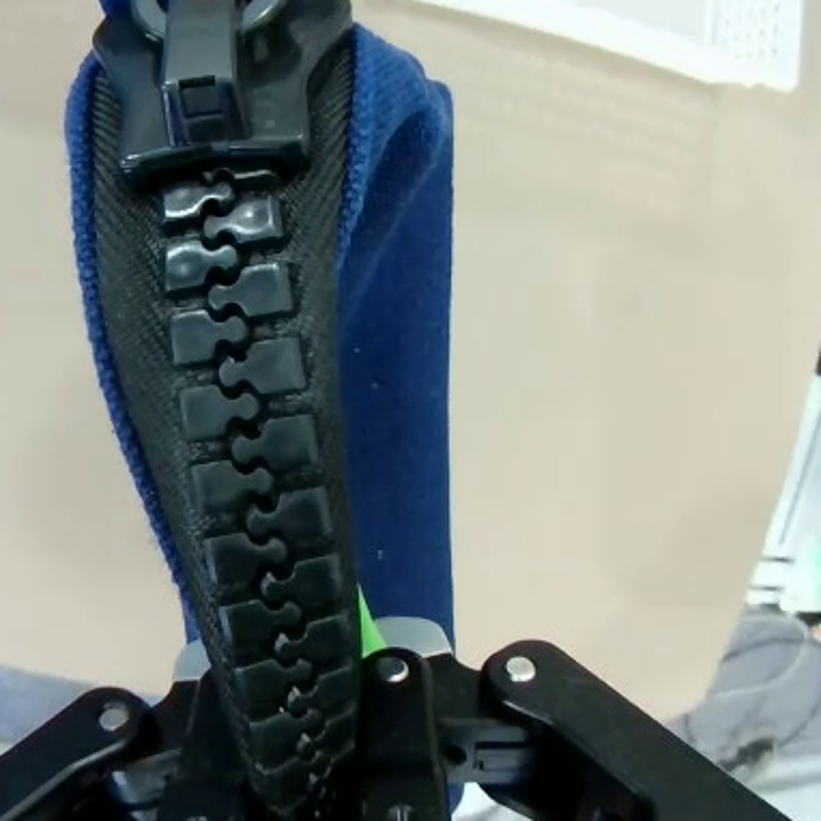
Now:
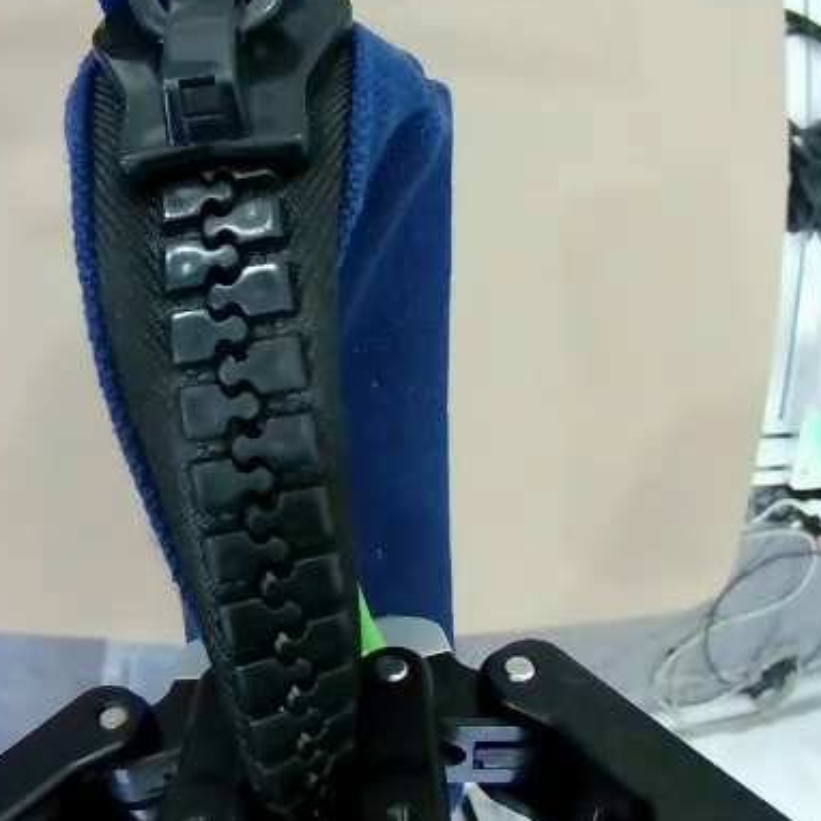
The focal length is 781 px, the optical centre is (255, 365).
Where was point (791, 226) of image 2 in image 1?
out of view
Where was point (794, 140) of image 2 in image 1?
out of view
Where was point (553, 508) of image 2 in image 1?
[554, 624]
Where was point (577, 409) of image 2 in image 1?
[590, 541]
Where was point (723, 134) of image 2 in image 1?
[769, 301]
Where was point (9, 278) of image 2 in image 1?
[87, 366]
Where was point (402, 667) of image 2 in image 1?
on the gripper
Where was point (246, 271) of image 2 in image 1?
moved
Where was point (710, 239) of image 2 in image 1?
[739, 399]
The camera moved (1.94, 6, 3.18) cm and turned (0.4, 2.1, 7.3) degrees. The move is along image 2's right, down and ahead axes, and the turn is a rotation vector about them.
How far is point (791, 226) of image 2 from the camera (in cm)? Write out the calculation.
In image 1: out of view, so can't triangulate
Estimated depth ≈ 51.4 cm
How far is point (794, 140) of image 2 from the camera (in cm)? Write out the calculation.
In image 1: out of view, so can't triangulate
Estimated depth ≈ 49.5 cm
